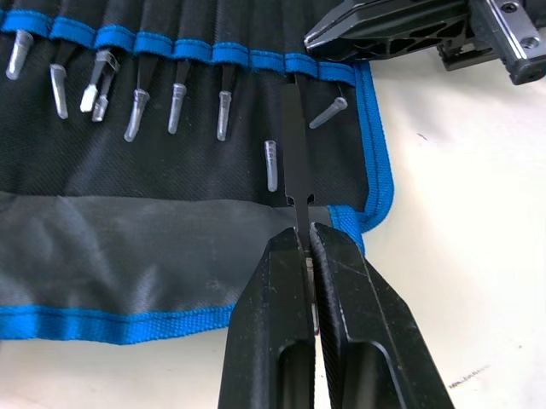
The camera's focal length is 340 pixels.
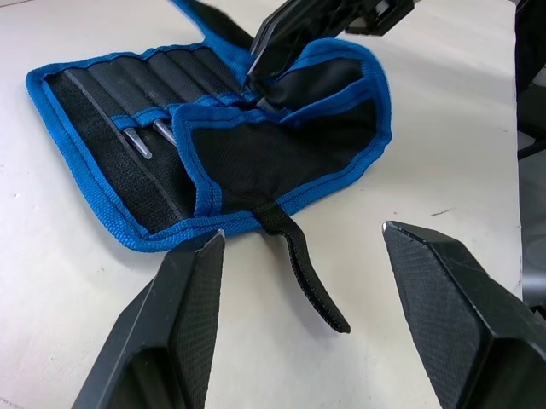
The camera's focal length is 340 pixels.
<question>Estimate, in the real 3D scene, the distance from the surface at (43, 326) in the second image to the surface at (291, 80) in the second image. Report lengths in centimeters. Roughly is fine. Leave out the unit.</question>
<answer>16</answer>
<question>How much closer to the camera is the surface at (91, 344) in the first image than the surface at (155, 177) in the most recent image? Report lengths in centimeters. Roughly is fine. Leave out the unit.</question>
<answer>3</answer>
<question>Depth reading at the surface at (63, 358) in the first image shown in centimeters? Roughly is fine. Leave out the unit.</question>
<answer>11</answer>
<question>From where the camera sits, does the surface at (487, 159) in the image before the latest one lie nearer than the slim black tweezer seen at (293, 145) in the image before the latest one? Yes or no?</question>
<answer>No.</answer>
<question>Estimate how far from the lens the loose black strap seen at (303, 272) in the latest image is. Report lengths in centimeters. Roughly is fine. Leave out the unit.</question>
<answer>13</answer>
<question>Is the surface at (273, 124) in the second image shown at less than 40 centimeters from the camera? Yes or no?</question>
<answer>Yes.</answer>
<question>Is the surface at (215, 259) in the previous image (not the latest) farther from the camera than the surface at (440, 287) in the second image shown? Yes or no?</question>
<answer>Yes.</answer>
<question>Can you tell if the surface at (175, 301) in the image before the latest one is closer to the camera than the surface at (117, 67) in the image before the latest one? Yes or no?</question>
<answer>Yes.</answer>
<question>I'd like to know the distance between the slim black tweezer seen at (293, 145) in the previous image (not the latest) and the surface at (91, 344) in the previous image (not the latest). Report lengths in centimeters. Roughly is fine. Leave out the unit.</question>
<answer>10</answer>
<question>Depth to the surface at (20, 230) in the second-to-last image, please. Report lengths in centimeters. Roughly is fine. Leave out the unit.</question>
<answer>12</answer>
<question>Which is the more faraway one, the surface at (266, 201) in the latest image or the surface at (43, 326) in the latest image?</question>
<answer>surface at (266, 201) in the latest image</answer>
